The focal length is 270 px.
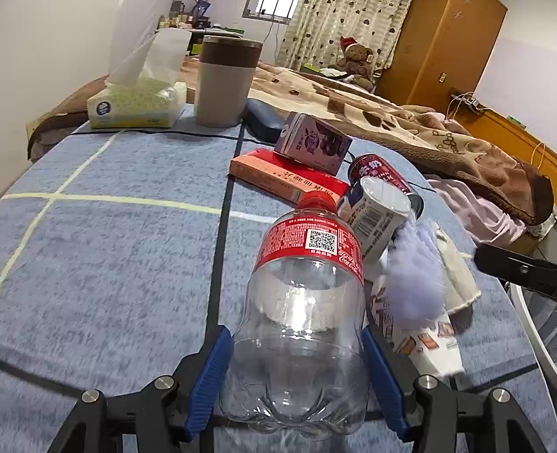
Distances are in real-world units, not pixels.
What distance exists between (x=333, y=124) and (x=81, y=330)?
0.694 meters

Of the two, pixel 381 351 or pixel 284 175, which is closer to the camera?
pixel 381 351

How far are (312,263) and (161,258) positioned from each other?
0.340 ft

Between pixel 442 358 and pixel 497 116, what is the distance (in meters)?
2.022

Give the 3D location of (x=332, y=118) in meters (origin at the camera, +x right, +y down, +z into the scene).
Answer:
(0.153, -0.322, 0.734)

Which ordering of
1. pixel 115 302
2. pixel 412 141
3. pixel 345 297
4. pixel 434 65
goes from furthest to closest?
pixel 434 65
pixel 412 141
pixel 115 302
pixel 345 297

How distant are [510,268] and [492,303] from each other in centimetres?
13.7

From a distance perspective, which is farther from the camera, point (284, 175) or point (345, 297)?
point (284, 175)

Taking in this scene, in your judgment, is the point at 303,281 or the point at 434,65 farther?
the point at 434,65

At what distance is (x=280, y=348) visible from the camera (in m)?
0.093

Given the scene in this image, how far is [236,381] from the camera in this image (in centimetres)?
9.3

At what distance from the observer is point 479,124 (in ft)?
4.694

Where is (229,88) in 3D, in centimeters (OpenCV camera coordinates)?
(-6.9, -19.1, 32.9)

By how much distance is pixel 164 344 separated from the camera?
121 millimetres

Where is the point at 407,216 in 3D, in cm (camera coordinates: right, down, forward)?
(8.5, -0.8, 16.3)

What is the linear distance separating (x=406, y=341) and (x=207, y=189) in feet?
0.647

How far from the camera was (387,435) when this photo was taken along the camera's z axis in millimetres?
102

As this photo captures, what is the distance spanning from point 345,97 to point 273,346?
1191 mm

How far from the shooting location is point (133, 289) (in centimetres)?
14.1

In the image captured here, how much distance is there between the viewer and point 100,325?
0.384ft

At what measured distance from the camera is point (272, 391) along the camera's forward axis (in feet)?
0.286

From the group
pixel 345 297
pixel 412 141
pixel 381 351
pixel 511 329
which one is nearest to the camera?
pixel 381 351

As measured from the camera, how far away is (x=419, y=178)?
0.409 meters
